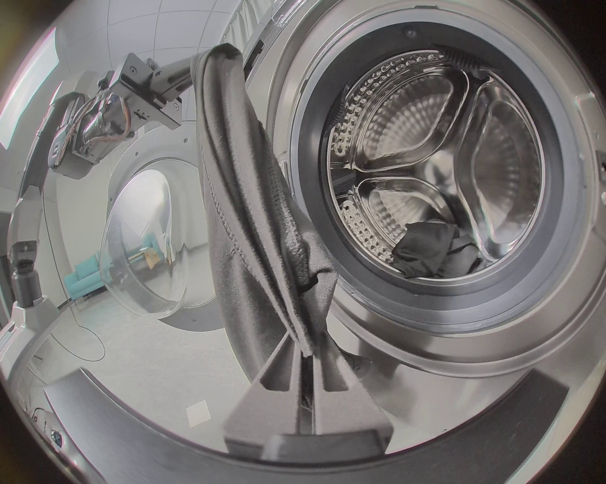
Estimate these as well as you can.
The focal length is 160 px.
What's the distance from my viewpoint to point (280, 120), in millimeters? Answer in a sentence.

The distance between the lens and point (280, 120) is 231mm.

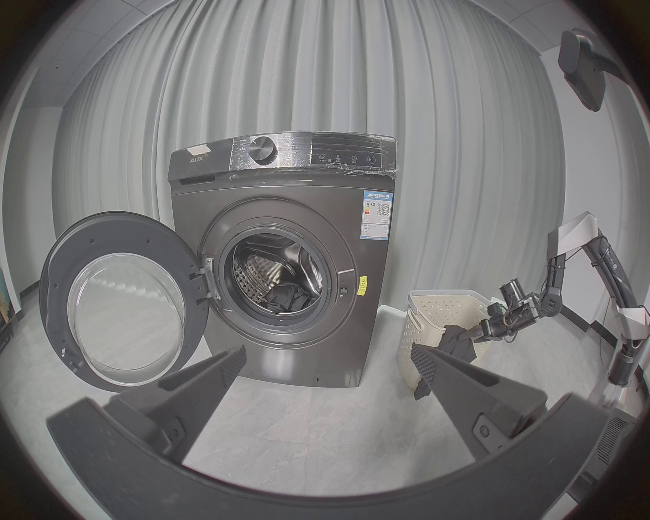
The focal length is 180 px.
What's the distance from my viewpoint to point (298, 359), in millimeters? Answer in a sentence.

The distance between the lens and point (298, 359) is 555mm.

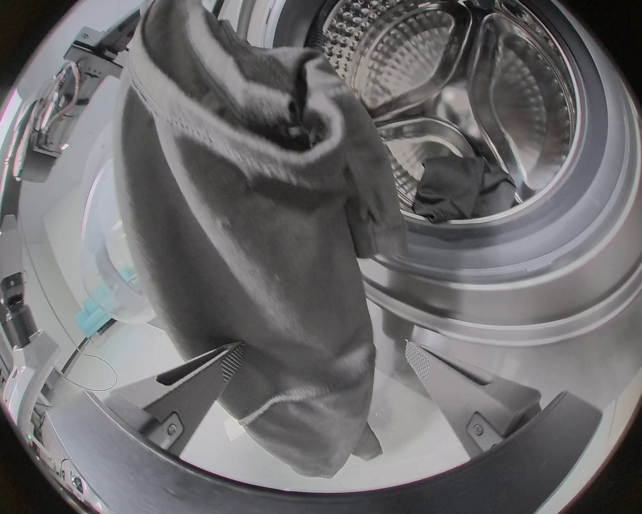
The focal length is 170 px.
What's the distance from my viewpoint to point (393, 333), in millimeters? Answer in a sentence.

The distance between the lens and point (393, 333) is 230mm.

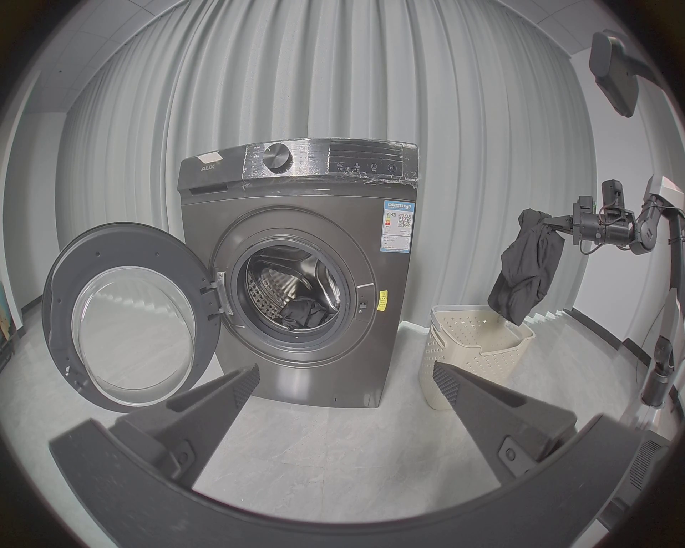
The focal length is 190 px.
What's the distance from my viewpoint to point (414, 303), in millimeters? Answer in a sentence.

The distance between the lens and point (414, 303) is 1135mm.

